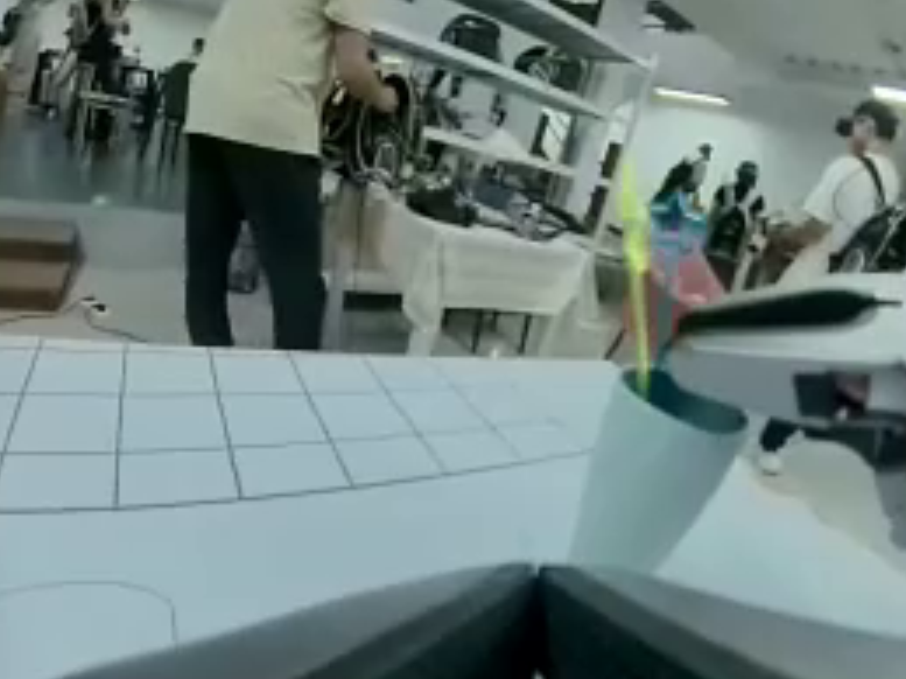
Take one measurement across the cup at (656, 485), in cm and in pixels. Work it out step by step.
True size ≈ 6.6 cm
Endpoints: (591, 453), (701, 508)
Size in the image = √((701 − 591)² + (508 − 453)²) = 123 px
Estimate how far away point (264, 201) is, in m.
1.37
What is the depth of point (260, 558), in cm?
23.9
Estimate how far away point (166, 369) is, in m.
0.36
